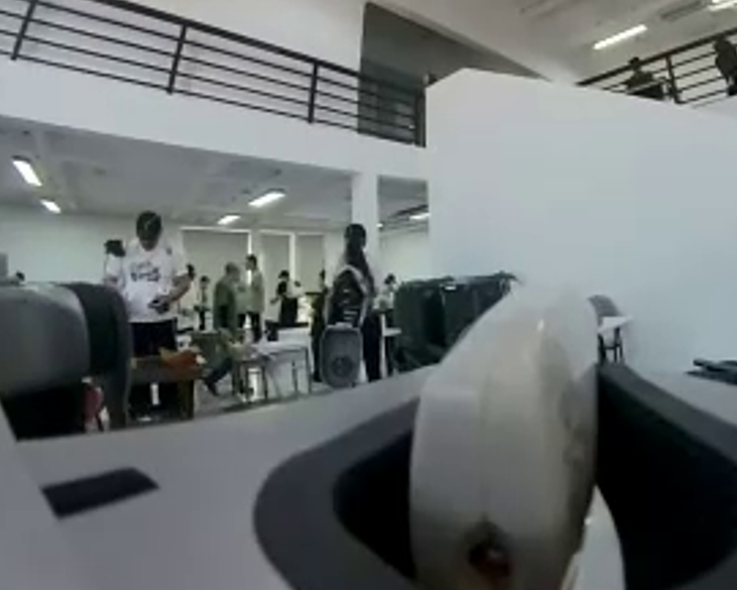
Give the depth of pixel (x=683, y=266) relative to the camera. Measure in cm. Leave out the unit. 275.9
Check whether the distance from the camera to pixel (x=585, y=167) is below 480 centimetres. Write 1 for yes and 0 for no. 1
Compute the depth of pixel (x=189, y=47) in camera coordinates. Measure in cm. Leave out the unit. 422.0
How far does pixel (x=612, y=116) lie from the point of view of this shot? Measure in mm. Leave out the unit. 3093
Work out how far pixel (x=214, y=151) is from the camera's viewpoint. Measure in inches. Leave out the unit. 172.8
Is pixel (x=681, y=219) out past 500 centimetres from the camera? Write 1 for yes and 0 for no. 0
